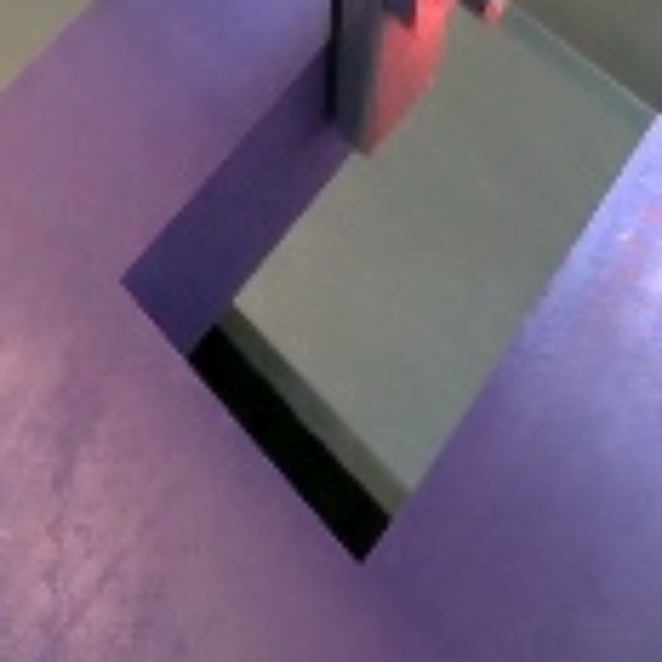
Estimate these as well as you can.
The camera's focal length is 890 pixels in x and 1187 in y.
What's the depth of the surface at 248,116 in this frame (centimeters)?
17.5 cm
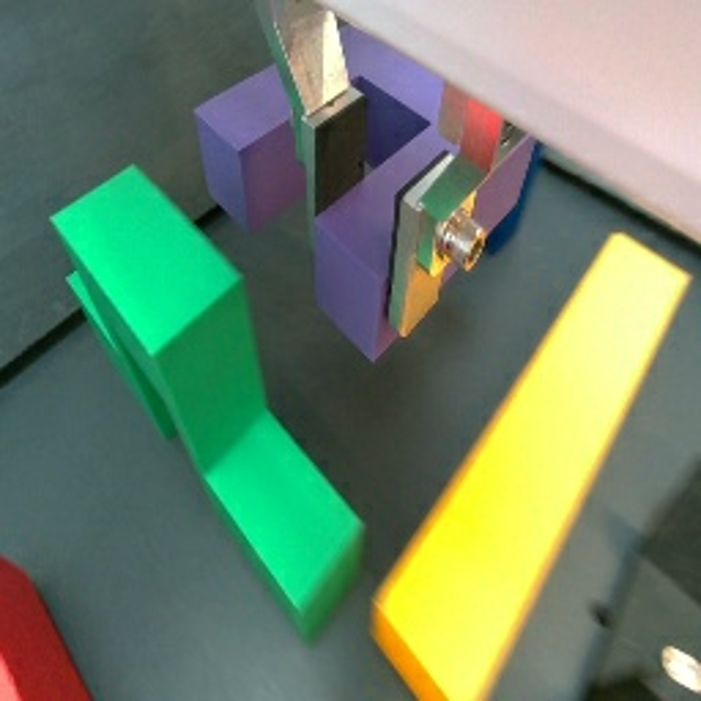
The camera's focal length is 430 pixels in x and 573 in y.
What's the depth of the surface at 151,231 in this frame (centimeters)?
13.4 cm
